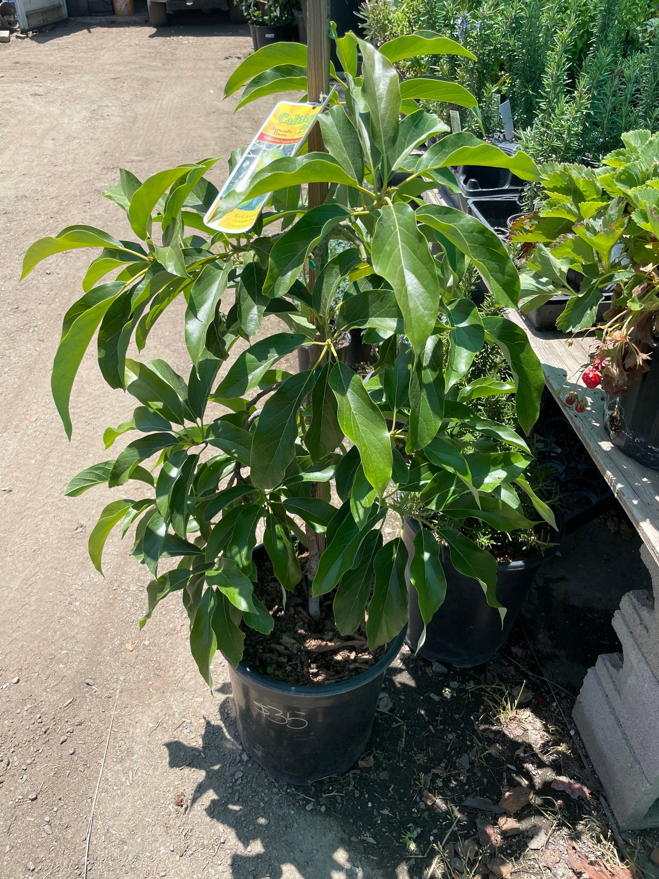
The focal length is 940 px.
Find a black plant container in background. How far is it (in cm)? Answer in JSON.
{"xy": [469, 609], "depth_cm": 173.8}
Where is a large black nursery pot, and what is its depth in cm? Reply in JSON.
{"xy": [307, 719], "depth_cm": 149.7}
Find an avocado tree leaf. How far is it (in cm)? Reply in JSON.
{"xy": [76, 352], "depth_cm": 105.6}
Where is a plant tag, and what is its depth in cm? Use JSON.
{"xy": [260, 156], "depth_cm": 108.7}
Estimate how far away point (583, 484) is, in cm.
187.6
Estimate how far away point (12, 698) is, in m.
1.78
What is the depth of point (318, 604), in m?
1.56
